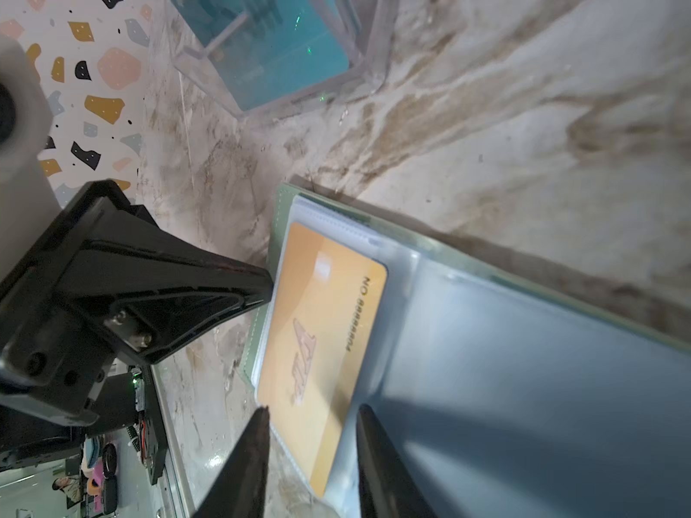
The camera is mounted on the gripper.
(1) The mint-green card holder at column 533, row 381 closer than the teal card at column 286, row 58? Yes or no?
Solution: Yes
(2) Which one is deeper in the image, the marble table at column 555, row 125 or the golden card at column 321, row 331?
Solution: golden card
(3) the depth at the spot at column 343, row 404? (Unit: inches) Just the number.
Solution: 3.9
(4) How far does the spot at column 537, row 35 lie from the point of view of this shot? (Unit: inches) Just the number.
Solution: 2.9
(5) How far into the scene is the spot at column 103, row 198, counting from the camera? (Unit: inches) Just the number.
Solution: 5.5
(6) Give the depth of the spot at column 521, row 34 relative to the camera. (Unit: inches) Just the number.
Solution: 3.0
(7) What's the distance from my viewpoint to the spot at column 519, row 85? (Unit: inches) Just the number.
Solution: 3.0
